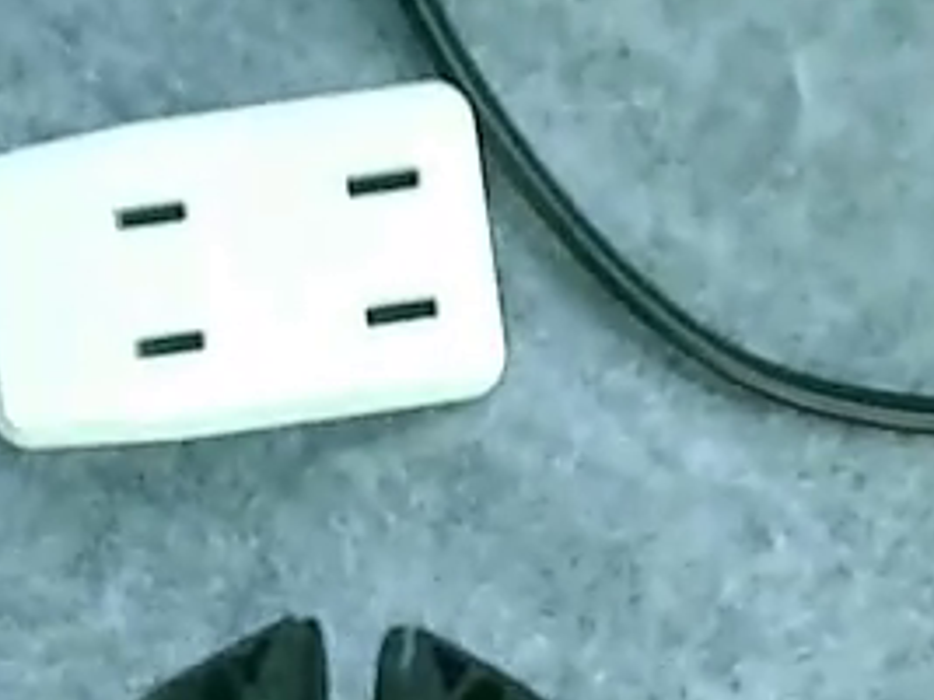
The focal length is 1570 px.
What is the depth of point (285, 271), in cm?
15.0
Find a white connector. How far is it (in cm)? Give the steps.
Position in the image: (260, 264)
Opposite edges: (179, 115), (222, 431)
Size in pixels = sqrt((222 - 179)^2 + (431 - 115)^2) = 319 px
Actual size: about 3.0 cm
Depth = focal length * actual size / size in pixels = 1570 * 3.0 / 319 = 14.8 cm
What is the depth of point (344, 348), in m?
0.151
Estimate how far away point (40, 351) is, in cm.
15.2
